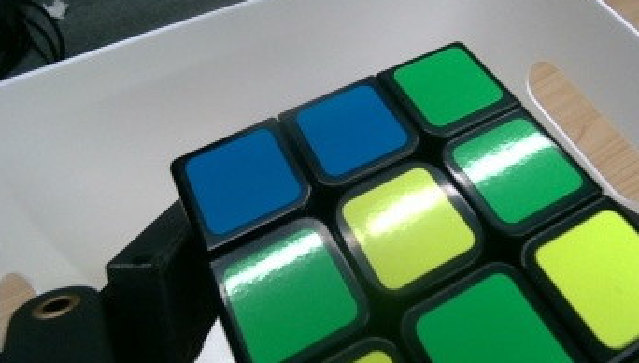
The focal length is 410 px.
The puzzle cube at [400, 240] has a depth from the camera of 2 inches.
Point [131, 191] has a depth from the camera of 8 inches.
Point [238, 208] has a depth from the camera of 2 inches.
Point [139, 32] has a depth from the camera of 53 inches.
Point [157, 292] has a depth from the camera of 3 inches.
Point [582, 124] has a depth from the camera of 12 inches.
